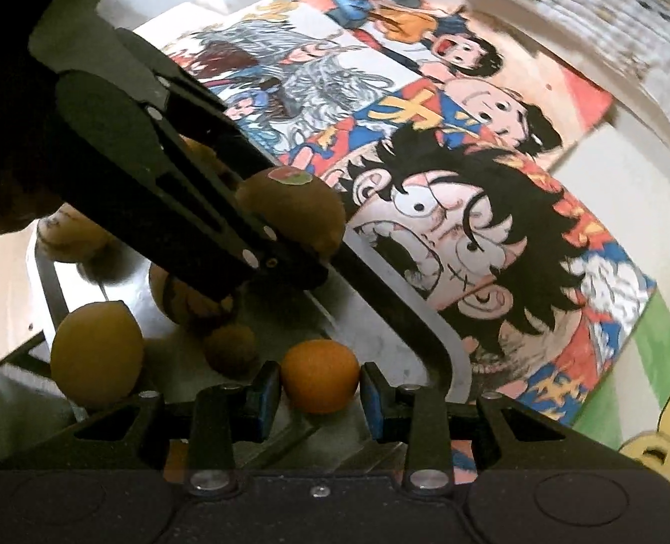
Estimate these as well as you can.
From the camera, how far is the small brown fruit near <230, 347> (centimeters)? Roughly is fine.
19 cm
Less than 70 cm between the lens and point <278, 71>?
yes
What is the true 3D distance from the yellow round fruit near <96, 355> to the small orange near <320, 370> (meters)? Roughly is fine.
0.12 m
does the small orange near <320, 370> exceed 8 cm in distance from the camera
yes
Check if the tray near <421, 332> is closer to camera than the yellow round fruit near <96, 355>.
no
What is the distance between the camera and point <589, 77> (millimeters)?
270 mm
